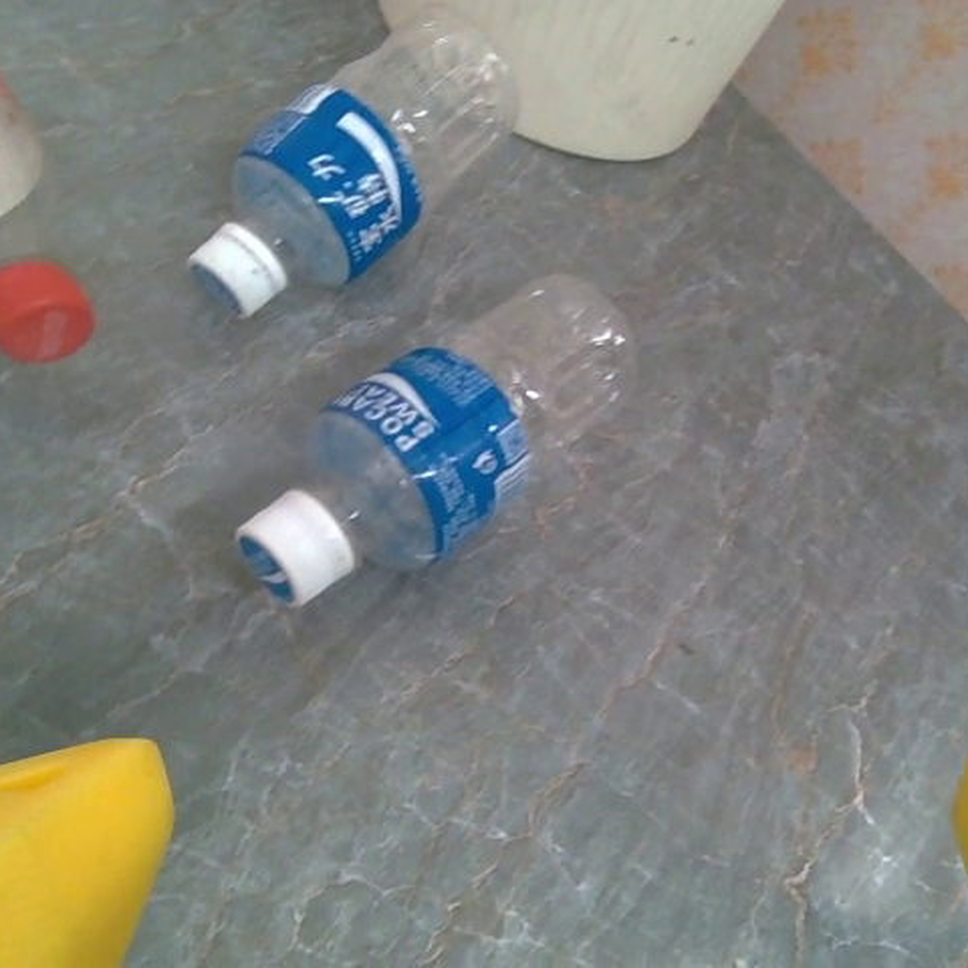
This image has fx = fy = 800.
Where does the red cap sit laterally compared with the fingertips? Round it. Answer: Left: 0.16 metres
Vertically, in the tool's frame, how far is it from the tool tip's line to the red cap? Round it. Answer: Up: 0.02 metres
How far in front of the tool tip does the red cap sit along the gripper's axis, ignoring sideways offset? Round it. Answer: 0.17 metres
